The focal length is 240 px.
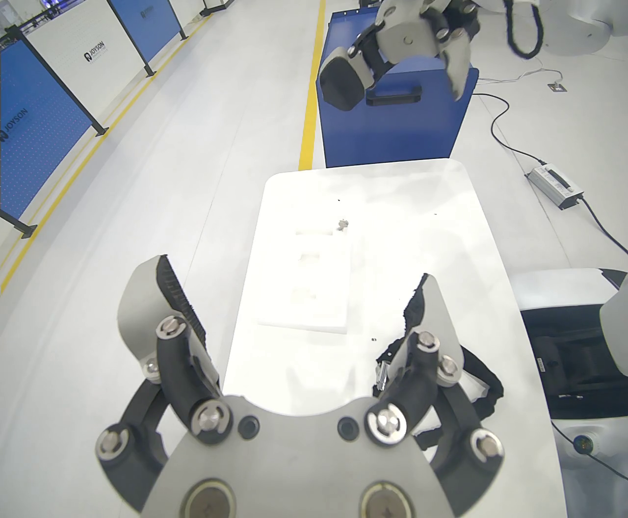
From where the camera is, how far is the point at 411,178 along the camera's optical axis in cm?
66.9

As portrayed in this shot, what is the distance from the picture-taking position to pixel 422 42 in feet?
0.65

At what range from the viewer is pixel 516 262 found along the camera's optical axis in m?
1.11

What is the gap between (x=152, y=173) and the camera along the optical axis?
6.601 feet

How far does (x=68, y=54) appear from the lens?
2240 mm

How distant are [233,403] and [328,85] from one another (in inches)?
11.86

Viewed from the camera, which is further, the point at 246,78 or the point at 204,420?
the point at 246,78

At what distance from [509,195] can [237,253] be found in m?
1.62

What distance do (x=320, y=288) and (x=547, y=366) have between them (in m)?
0.77

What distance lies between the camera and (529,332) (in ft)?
2.34

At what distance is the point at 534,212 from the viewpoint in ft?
3.98

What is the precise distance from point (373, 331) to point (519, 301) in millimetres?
573

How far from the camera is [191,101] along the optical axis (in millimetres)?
2570

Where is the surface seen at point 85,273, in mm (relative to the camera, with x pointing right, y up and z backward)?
(-1521, -73, -1582)

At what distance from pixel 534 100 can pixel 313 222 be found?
2.35 meters

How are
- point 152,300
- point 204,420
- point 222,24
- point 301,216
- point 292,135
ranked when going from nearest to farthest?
point 204,420 < point 152,300 < point 301,216 < point 292,135 < point 222,24

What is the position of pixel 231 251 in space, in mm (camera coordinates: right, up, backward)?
(-417, 67, -1423)

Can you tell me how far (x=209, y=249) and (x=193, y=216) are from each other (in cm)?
35.2

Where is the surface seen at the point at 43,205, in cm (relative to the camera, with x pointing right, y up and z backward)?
(-257.0, 57.9, -215.9)

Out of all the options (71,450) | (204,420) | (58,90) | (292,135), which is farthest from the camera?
(58,90)

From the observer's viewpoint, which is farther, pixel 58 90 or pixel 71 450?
pixel 58 90

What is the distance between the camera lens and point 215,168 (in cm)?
186.4

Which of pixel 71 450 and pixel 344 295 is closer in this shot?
pixel 344 295
